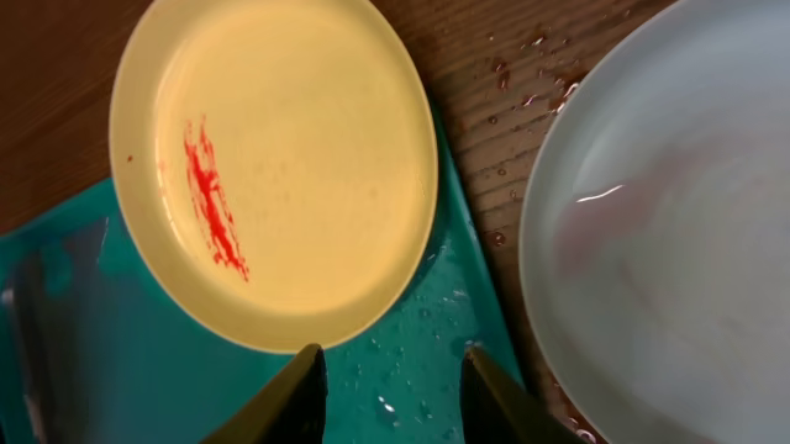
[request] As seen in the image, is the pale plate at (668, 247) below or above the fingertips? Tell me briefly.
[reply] The pale plate at (668, 247) appears above the fingertips in the image.
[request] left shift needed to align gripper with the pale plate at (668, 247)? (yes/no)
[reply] No.
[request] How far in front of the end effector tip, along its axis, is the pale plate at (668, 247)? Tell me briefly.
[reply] Around 5.9 centimeters forward.
